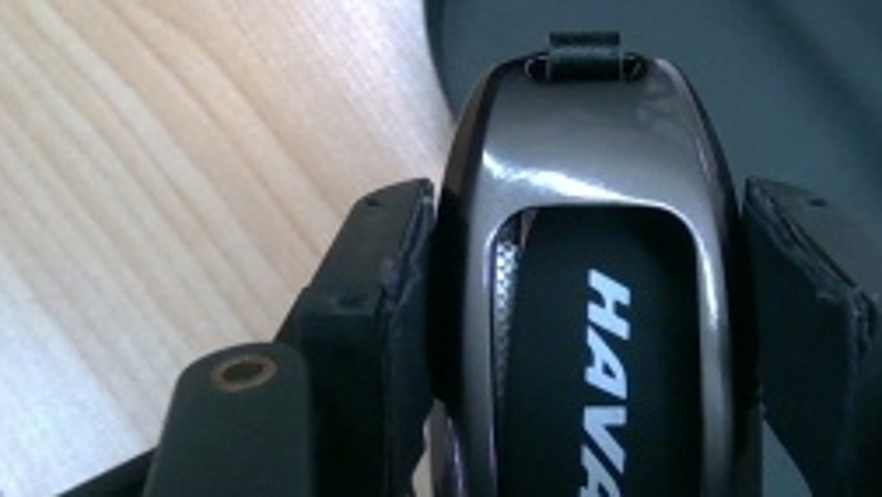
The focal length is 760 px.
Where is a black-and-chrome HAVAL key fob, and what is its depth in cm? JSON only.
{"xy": [593, 421], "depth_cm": 8.4}
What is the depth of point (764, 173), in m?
0.207
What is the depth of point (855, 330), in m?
0.070
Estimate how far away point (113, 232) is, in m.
0.206
